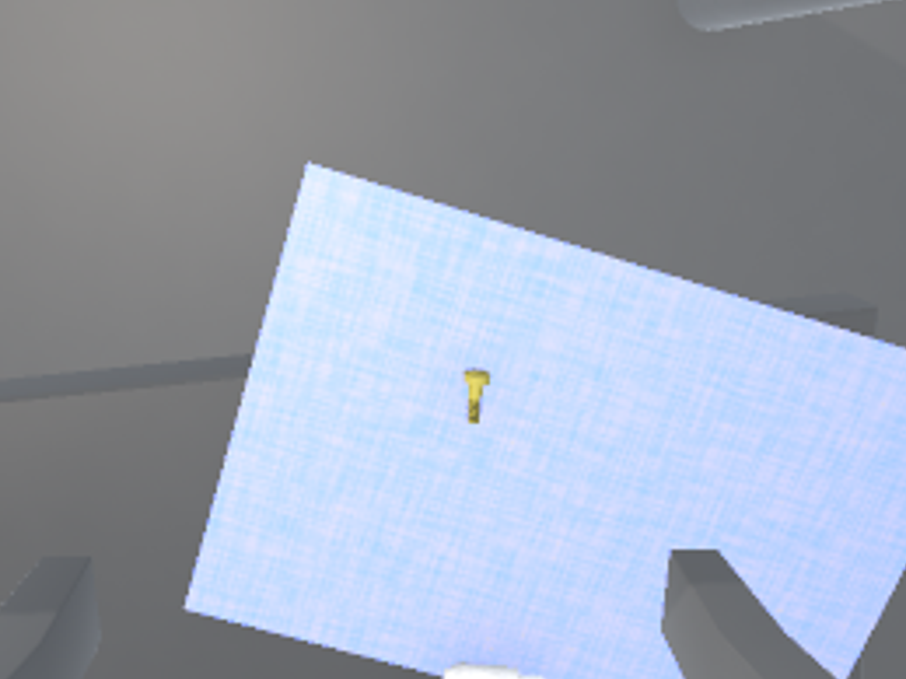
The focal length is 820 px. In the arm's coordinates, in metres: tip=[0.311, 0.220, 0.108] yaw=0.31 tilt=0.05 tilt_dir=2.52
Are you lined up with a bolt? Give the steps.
Bolt: pixel (473, 390)
Where the gripper would land: (396, 311)
Offset right in the picture ≈ 0.033 m
Offset up in the picture ≈ -0.033 m
Picture right, in the arm's axes = (cos(yaw), sin(yaw)) = (cos(0.31), sin(0.31)) = (0.952, 0.305)
Picture up, in the arm's axes = (-sin(yaw), cos(yaw)) = (-0.305, 0.952)
Move = offset right × picture right + offset up × picture up = 0.033 × (0.952, 0.305) + (-0.033) × (-0.305, 0.952) = (0.041, -0.021) m
Target = tip + move = (0.311, 0.220) + (0.041, -0.021) = (0.352, 0.199) m
Length of the move = √(0.041² + (-0.021)²) = 0.046 m
Lined up (within 0.02 m)? 0.046 ≥ 0.02, so no
